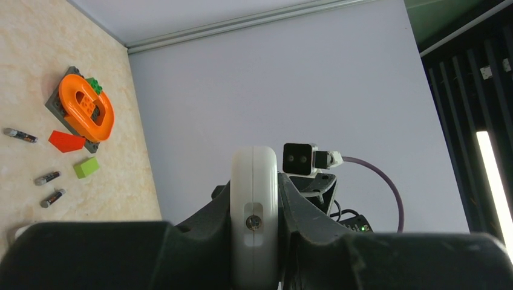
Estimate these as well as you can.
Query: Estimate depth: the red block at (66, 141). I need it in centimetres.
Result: 44.6 centimeters, roughly.
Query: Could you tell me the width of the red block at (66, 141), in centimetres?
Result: 3.4 centimeters, roughly.
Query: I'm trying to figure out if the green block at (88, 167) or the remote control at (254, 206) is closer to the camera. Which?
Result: The remote control, by the look of it.
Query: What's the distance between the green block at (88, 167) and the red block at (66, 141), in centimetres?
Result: About 6.5 centimeters.
